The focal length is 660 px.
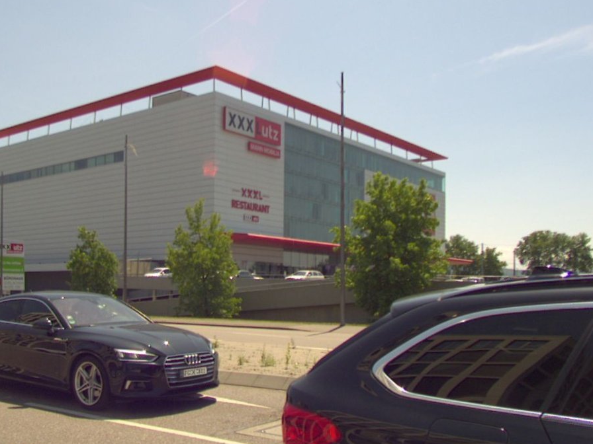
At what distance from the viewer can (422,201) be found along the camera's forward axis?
115 feet

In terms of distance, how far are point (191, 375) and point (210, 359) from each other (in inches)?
17.0

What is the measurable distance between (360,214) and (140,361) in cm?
2880

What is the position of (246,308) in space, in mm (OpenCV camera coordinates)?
(-3368, 5620, 44022)

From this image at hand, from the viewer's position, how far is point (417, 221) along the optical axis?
35109 mm

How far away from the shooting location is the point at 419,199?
3544cm

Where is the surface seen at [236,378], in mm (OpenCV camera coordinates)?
(-880, 2251, 9610)

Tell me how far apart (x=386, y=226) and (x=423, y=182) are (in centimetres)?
350

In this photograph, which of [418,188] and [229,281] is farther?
[229,281]

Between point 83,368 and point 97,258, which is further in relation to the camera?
point 97,258

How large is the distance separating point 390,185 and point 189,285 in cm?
1498

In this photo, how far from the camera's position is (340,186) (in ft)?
104

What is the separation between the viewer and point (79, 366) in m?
7.39

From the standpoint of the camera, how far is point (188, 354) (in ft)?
24.6

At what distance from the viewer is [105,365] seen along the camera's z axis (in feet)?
23.8

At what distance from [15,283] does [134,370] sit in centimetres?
5120

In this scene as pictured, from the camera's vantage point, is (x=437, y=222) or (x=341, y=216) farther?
(x=437, y=222)

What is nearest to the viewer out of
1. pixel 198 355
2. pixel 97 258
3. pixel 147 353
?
pixel 147 353

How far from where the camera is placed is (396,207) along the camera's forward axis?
121 feet

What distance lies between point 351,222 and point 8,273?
31911 mm

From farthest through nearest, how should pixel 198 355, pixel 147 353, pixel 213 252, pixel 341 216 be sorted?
pixel 213 252, pixel 341 216, pixel 198 355, pixel 147 353

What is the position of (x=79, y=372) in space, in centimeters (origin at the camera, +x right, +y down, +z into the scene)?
(-254, 172, 740)

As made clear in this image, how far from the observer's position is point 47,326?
25.6ft
